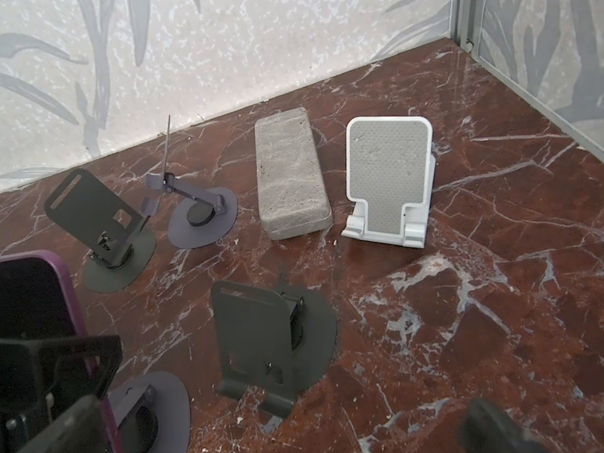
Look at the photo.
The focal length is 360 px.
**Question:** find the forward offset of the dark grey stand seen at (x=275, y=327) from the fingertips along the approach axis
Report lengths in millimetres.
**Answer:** 111 mm

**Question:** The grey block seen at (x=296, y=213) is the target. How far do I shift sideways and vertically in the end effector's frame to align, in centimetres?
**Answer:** 1.3 cm right, 6.4 cm down

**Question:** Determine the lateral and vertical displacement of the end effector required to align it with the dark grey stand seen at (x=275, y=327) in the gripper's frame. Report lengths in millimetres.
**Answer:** 4 mm left, 77 mm down

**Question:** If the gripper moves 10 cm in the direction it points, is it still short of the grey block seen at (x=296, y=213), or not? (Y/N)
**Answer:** Y

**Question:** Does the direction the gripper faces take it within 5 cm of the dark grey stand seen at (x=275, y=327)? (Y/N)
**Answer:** N

